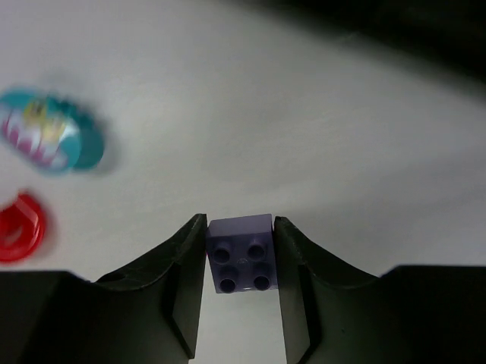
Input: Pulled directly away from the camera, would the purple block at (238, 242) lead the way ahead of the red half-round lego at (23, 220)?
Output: no
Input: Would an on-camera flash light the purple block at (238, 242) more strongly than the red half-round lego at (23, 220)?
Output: yes
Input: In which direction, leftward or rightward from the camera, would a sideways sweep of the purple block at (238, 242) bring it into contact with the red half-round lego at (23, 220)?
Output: leftward
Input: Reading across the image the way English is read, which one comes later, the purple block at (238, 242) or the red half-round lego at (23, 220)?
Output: the purple block
